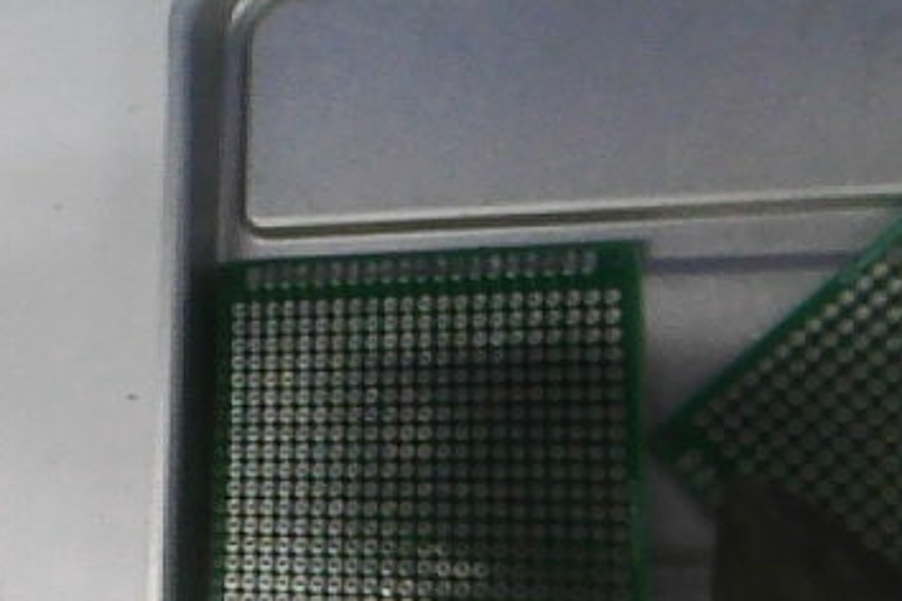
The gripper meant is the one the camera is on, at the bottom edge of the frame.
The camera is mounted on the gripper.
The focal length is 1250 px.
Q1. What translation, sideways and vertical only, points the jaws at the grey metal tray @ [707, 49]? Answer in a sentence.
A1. You point straight at the grey metal tray after moving 0.047 meters right and 0.037 meters up.

